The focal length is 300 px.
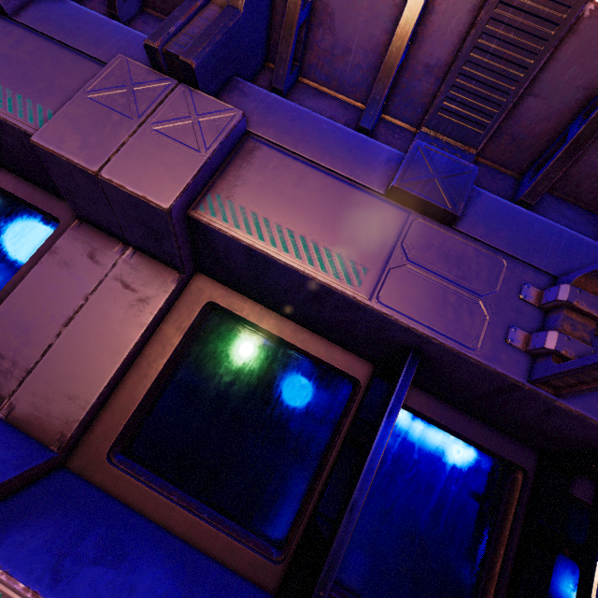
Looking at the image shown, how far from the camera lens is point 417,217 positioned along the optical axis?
1736 mm

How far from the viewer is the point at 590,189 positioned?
6.34 ft

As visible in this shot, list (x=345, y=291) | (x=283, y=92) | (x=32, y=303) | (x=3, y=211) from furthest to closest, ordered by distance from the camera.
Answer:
(x=3, y=211) > (x=283, y=92) > (x=32, y=303) > (x=345, y=291)

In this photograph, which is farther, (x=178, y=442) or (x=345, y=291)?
(x=178, y=442)

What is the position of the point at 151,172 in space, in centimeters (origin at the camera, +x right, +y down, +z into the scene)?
(-77, -66, 156)

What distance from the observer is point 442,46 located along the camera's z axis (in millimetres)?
1758

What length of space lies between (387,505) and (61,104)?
3232 mm

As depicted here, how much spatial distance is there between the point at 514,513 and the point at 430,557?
0.59 meters

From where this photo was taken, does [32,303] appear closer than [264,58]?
Yes

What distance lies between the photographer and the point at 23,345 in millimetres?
1801

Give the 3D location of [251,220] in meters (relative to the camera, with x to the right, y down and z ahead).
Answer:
(-0.26, -0.43, 1.67)

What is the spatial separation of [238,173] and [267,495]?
6.57 ft

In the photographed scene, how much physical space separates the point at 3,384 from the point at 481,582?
3.07 meters

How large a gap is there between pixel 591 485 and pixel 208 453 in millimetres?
2428

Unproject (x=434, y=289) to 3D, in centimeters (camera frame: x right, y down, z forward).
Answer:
(73, -5, 161)

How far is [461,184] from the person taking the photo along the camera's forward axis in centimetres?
169

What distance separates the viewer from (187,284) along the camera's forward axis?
6.85 ft

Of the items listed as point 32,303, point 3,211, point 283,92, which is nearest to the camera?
point 32,303

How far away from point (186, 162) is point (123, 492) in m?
1.89

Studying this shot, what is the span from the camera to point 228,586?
155 cm

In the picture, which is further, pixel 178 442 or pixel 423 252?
pixel 178 442

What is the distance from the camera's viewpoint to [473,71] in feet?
5.61

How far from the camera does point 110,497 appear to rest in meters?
1.69
